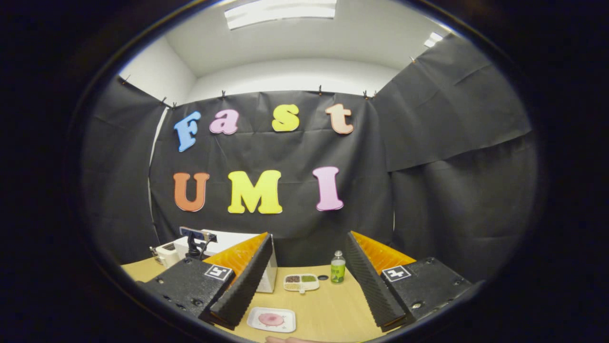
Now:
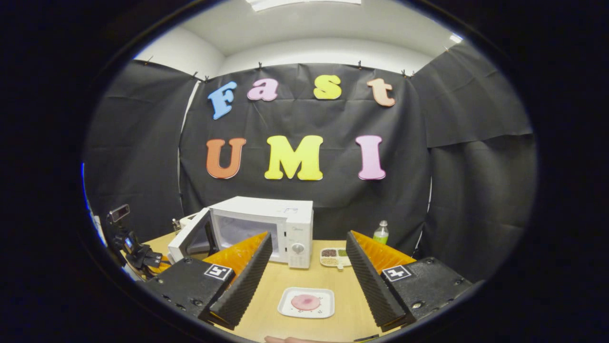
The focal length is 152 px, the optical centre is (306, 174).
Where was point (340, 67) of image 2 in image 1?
[300, 94]
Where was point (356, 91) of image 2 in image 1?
[314, 120]
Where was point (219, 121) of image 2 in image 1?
[184, 154]
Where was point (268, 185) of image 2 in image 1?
[232, 218]
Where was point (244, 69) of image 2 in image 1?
[208, 98]
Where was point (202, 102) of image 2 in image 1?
[169, 132]
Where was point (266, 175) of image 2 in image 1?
[229, 209]
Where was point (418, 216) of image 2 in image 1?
[384, 237]
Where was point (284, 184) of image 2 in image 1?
[247, 218]
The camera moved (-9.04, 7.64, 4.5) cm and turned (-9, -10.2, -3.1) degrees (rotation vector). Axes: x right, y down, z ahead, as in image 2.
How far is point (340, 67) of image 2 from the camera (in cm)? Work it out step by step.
Match in image 1: (300, 94)
Lens distortion: too large to triangulate
Estimated depth ≈ 85.6 cm
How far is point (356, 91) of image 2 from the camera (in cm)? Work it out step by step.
Match in image 1: (314, 120)
Lens distortion: too large to triangulate
Estimated depth ≈ 85.0 cm
